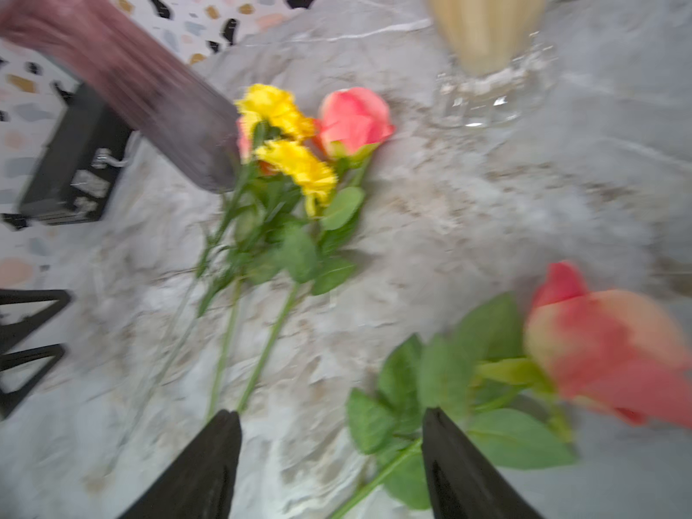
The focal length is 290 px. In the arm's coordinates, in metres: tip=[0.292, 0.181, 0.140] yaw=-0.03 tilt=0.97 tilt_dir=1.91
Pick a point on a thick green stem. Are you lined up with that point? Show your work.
Thick green stem: at (292, 296)
Where the gripper would land if lowered straight down: (419, 410)
Offset right in the picture ≈ -0.107 m
Offset up in the picture ≈ 0.089 m
Picture right, in the arm's axes = (cos(yaw), sin(yaw)) = (cos(-0.03), sin(-0.03)) = (1.000, -0.030)
Picture up, in the arm's axes = (-sin(yaw), cos(yaw)) = (0.030, 1.000)
Move = offset right * picture right + offset up * picture up = -0.107 * (1.000, -0.030) + 0.089 * (0.030, 1.000) = (-0.104, 0.092) m
New position = tip + move = (0.292, 0.181) + (-0.104, 0.092) = (0.188, 0.273) m
Length of the move = sqrt((-0.104)^2 + 0.092^2) = 0.139 m
Lined up (within 0.02 m)? 0.139 >= 0.02, so no
